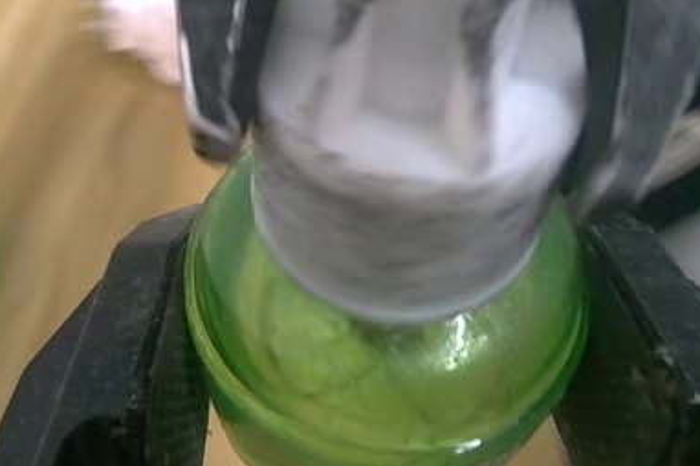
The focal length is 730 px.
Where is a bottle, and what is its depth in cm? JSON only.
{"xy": [389, 320], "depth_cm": 6.2}
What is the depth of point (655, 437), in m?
0.062
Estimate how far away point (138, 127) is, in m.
0.315
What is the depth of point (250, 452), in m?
0.074
